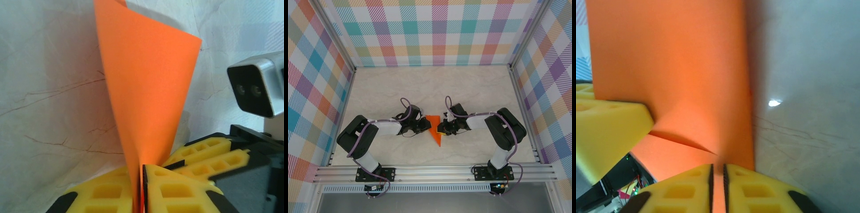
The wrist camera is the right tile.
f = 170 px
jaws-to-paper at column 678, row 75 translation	0.7 inches to the left, then 2.0 inches up, then 0.3 inches forward
